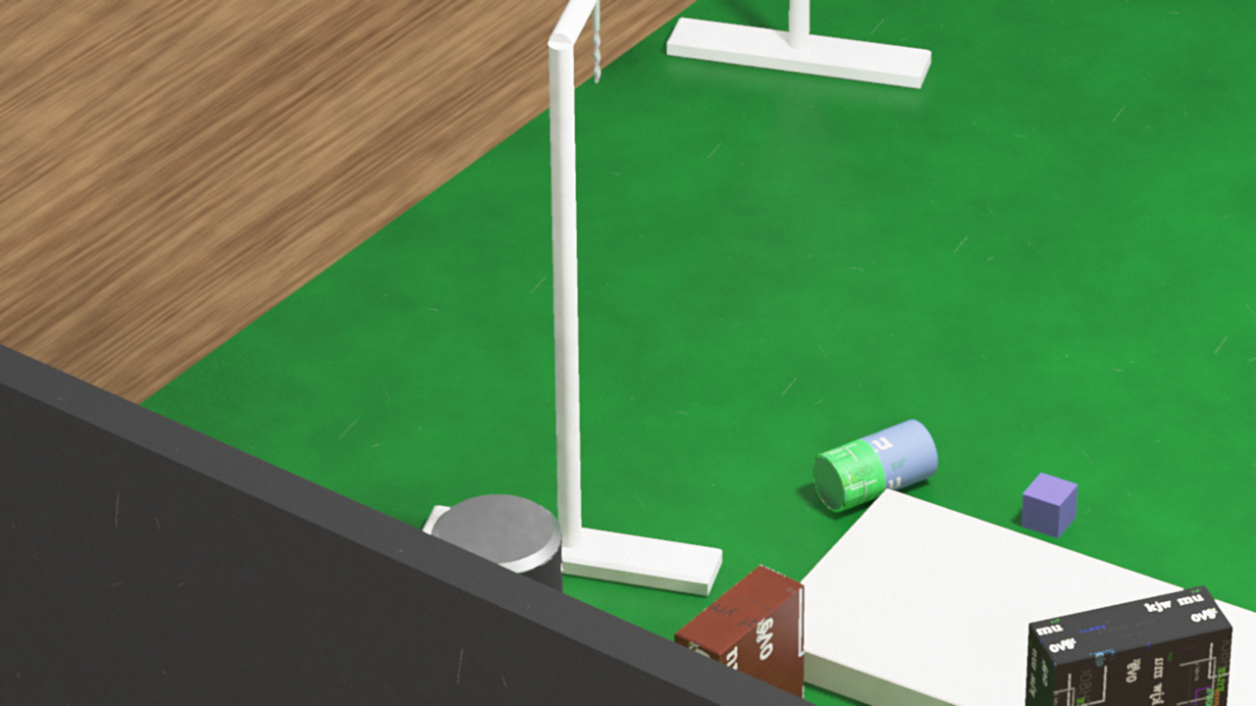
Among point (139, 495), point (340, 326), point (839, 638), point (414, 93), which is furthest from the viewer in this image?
point (414, 93)

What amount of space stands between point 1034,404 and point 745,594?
33.9 centimetres

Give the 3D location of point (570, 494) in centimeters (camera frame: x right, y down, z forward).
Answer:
(-3.0, 7.5, 269.3)

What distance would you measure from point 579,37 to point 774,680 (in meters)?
1.823

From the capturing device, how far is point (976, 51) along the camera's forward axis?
10.327ft

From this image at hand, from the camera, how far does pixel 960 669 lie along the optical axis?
102.75 inches

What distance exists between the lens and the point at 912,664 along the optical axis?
2.614 m

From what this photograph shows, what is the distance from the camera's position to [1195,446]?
2804mm

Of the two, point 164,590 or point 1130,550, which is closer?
point 164,590

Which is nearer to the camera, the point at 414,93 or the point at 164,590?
the point at 164,590

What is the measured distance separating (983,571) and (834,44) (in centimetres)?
55.1

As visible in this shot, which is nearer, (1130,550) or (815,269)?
(1130,550)

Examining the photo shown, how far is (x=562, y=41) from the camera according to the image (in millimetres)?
2538

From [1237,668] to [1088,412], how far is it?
264 millimetres

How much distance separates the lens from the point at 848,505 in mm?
2745

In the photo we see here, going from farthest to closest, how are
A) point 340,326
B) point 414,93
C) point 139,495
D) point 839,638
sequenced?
point 414,93 → point 340,326 → point 839,638 → point 139,495

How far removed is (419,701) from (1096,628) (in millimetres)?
531

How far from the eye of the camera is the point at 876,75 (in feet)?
10.211

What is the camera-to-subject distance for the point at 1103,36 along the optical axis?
3161mm

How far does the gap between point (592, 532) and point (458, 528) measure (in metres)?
0.191

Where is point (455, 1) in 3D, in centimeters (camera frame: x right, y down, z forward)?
(-14.9, -30.4, 439.3)

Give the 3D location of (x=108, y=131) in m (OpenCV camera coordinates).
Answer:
(-0.432, -0.184, 4.225)

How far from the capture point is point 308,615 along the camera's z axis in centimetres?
193.8
